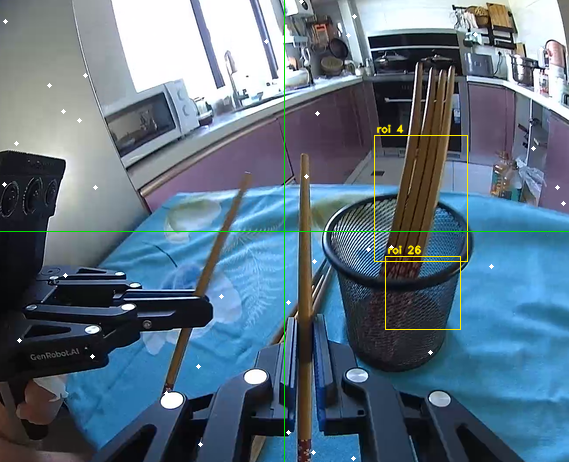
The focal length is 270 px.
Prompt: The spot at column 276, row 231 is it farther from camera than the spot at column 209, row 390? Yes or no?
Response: Yes

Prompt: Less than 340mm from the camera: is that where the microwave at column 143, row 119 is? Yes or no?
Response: No

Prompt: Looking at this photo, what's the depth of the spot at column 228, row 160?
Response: 944mm

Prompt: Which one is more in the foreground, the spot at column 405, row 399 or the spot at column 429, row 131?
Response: The spot at column 405, row 399

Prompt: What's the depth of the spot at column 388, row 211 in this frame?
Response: 179mm

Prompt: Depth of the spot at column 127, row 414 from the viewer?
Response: 175mm

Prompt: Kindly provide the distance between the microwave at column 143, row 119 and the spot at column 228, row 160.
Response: 371mm

